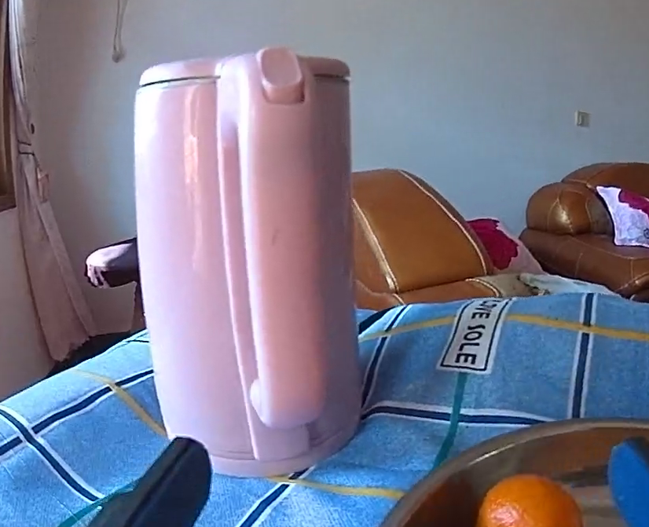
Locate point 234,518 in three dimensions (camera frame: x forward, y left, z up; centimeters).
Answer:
(22.3, 5.1, -13.0)

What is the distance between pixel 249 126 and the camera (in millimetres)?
160

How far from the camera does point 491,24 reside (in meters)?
2.269

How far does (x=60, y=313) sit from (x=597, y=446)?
2.205 meters

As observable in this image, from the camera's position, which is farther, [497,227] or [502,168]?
[502,168]

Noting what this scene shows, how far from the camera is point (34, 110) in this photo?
1939mm

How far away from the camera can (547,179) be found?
2.494m

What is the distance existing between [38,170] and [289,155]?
2.118 meters

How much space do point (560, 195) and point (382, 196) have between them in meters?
1.452

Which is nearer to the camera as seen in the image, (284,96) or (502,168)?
(284,96)

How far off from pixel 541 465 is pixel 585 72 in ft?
9.473

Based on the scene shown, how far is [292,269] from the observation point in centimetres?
17.3

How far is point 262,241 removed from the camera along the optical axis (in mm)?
168

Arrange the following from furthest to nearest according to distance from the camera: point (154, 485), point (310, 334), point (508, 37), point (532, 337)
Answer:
point (508, 37)
point (532, 337)
point (310, 334)
point (154, 485)

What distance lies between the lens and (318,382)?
0.191m

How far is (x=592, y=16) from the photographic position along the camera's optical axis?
7.620 feet

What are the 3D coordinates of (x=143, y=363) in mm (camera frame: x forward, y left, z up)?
(352, 144, -74)

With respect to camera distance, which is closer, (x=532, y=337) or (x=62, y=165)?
(x=532, y=337)

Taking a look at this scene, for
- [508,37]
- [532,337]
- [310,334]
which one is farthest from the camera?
[508,37]

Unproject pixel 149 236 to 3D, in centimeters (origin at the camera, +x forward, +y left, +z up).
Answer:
(24.2, 9.2, 1.5)

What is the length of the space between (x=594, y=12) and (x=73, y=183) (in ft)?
10.040

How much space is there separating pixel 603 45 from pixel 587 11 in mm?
236

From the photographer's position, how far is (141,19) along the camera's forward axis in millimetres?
2009
